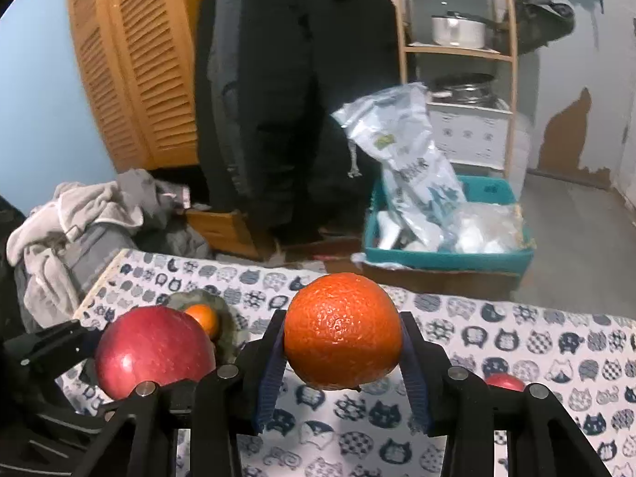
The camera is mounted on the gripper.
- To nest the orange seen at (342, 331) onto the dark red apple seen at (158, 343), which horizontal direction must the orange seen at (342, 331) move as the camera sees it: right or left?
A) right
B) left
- B
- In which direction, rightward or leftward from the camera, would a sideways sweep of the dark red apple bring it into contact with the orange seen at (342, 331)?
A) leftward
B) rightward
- B
